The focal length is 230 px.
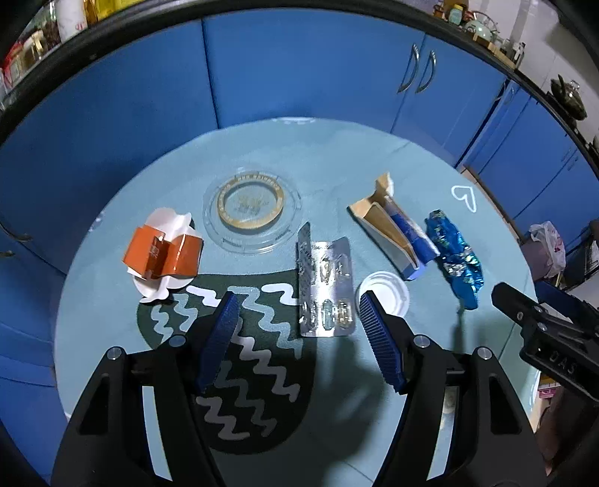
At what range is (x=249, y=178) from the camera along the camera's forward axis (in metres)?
0.202

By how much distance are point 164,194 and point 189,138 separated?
90 mm

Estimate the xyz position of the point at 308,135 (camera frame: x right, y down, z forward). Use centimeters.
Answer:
(1.1, -12.0, 24.4)

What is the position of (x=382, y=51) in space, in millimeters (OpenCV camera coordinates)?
(128, -288, 246)

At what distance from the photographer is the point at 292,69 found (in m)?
0.226

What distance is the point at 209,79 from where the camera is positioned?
7.51 inches

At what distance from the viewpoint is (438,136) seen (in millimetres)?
580

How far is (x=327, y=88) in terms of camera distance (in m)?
0.276

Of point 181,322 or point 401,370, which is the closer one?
point 401,370

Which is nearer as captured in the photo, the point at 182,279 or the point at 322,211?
the point at 182,279

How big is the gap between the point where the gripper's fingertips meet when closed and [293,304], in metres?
0.027

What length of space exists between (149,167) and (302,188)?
178 millimetres

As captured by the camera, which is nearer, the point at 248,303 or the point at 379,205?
the point at 248,303

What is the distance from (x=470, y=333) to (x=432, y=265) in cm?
7.4

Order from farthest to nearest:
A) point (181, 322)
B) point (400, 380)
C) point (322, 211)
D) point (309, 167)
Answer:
point (309, 167), point (322, 211), point (181, 322), point (400, 380)

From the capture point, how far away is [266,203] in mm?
190

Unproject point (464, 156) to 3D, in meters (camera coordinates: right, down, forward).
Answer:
(0.813, -0.418, 0.865)

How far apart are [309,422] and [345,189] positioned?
19.2cm

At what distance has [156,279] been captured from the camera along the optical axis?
0.470 feet

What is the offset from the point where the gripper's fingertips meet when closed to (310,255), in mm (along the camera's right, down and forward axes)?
(9, -24, 35)

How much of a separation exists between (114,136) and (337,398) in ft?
1.034

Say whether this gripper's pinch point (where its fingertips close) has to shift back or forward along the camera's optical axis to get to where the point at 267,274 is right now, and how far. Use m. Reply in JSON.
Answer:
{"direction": "forward", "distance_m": 0.034}

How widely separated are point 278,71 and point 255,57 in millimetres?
38

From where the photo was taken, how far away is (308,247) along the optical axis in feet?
0.537

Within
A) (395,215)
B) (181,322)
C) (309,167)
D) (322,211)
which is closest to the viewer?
(181,322)

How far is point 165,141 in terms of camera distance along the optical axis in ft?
0.721

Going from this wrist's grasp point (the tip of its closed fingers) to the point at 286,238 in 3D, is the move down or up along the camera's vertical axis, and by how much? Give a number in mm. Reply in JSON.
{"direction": "up", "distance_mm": 37}
